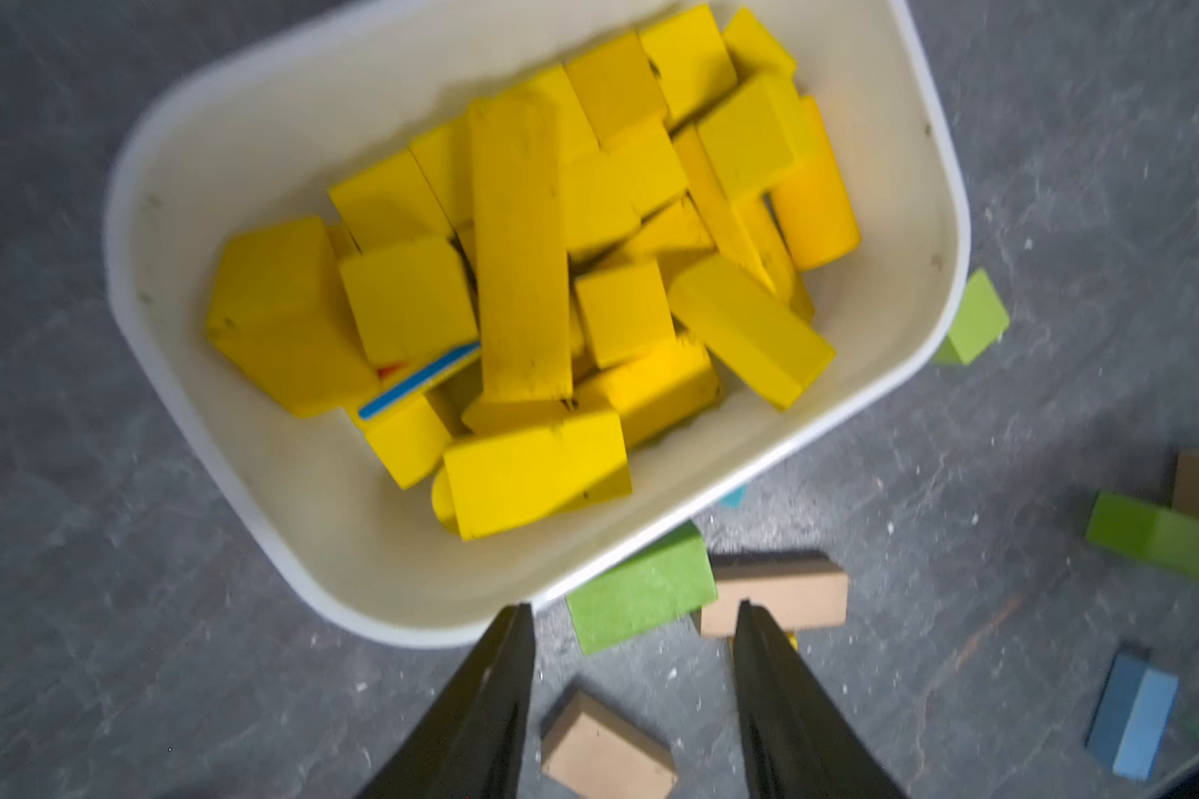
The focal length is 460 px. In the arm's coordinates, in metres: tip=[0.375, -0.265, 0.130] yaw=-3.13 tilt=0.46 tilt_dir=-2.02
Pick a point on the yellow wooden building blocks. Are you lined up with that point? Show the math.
Yellow wooden building blocks: at (521, 256)
Going straight down, the gripper lands at: (589, 516)
Error right in the picture ≈ -0.022 m
Error up in the picture ≈ 0.083 m
Picture right, in the arm's axes = (cos(yaw), sin(yaw)) = (cos(-3.13), sin(-3.13)) = (-1.000, -0.012)
Picture up, in the arm's axes = (-sin(yaw), cos(yaw)) = (0.012, -1.000)
Move = error right × picture right + error up × picture up = -0.022 × (-1.000, -0.012) + 0.083 × (0.012, -1.000) = (0.023, -0.083) m
New position = tip + move = (0.375, -0.265) + (0.023, -0.083) = (0.398, -0.348) m
Distance to move = √(0.023² + (-0.083)²) = 0.086 m
Lined up (within 0.02 m)? 0.086 ≥ 0.02, so no
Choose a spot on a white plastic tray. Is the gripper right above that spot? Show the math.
White plastic tray: at (261, 113)
Going straight down, the gripper lands at: (589, 516)
Error right in the picture ≈ -0.091 m
Error up in the picture ≈ 0.116 m
Picture right, in the arm's axes = (cos(yaw), sin(yaw)) = (cos(-3.13), sin(-3.13)) = (-1.000, -0.012)
Picture up, in the arm's axes = (-sin(yaw), cos(yaw)) = (0.012, -1.000)
Move = error right × picture right + error up × picture up = -0.091 × (-1.000, -0.012) + 0.116 × (0.012, -1.000) = (0.092, -0.115) m
New position = tip + move = (0.375, -0.265) + (0.092, -0.115) = (0.467, -0.380) m
Distance to move = √(0.092² + (-0.115)²) = 0.147 m
Lined up (within 0.02 m)? 0.147 ≥ 0.02, so no
